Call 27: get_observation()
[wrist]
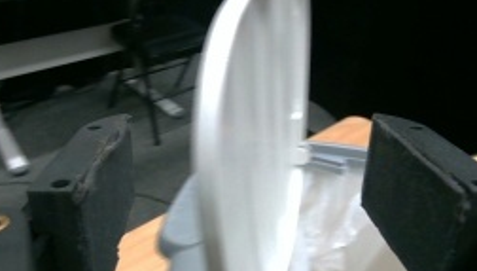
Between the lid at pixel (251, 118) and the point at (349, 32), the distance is 55.6 inches.
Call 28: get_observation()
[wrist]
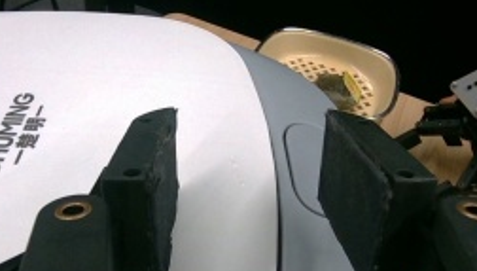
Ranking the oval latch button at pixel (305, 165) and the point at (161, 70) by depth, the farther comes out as the point at (161, 70).
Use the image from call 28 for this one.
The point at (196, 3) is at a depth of 53.4 inches.
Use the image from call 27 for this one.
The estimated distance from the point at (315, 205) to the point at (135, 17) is 67.3 inches.
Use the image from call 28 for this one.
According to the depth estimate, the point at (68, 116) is 5.3 inches from the camera.
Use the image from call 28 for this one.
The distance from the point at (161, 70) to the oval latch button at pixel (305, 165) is 2.6 inches.
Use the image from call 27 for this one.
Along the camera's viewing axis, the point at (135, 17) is 71.3 inches out.
